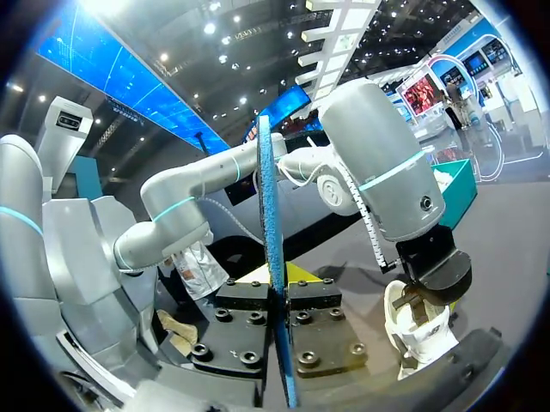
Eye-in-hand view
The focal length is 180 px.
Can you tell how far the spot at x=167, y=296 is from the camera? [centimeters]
Looks like 313.3 cm.
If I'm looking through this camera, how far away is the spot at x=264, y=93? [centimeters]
Roughly 618.7 cm.
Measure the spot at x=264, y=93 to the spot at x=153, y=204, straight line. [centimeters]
~707.7 cm
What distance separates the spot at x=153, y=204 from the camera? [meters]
Approximately 0.353 m.
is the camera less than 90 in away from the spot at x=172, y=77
No.
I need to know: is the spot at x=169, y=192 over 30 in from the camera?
No.
